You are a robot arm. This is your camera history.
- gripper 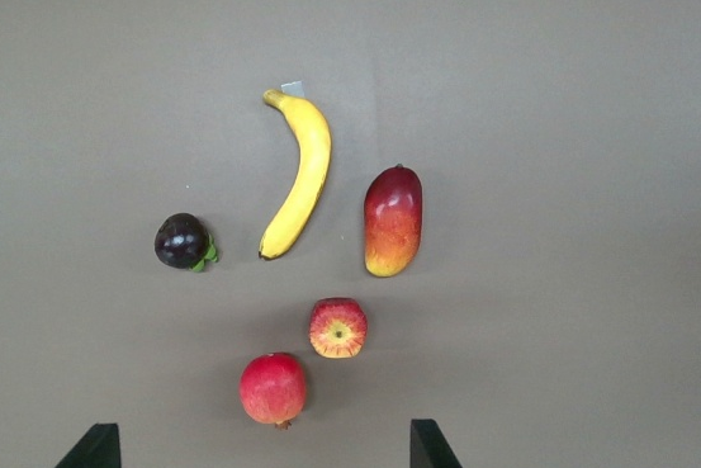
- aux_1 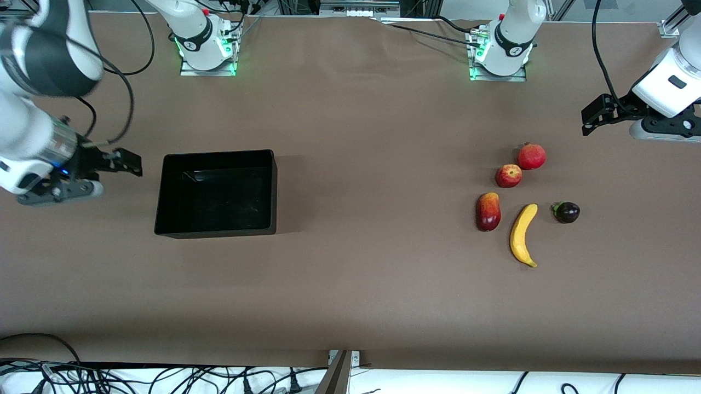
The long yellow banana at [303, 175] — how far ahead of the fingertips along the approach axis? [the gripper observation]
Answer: 38.5 centimeters
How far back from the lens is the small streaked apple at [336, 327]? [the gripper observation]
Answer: 52.8 centimeters
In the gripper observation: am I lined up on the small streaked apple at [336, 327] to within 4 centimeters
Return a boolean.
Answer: False
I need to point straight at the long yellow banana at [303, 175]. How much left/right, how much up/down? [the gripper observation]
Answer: Right by 1.4 centimeters and up by 10.6 centimeters
